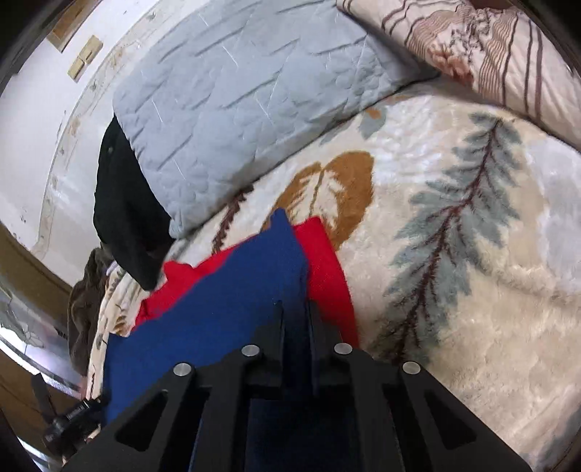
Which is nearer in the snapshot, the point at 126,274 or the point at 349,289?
the point at 349,289

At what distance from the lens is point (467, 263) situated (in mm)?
84

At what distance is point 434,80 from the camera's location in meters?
0.177

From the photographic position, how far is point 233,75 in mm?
217

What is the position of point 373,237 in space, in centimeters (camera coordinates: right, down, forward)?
(4.9, -0.6, 13.1)

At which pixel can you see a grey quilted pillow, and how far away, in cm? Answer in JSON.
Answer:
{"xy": [254, 91], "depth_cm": 21.9}

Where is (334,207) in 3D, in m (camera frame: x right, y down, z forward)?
(0.030, -0.030, 0.167)

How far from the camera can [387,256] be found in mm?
119

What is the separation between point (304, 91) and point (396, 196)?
17.9 centimetres

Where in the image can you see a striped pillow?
[490, 47]

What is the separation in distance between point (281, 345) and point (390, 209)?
0.341 feet

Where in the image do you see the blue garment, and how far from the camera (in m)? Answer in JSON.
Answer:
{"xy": [225, 291], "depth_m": 0.159}

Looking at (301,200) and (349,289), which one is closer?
(349,289)

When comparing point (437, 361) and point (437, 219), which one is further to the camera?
point (437, 219)

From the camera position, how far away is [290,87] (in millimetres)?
214

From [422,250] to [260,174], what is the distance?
0.225 metres

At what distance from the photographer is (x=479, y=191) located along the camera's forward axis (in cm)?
9.2

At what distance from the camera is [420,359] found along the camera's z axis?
0.077 m

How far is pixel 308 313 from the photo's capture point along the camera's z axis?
0.102m

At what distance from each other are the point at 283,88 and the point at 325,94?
0.050 m
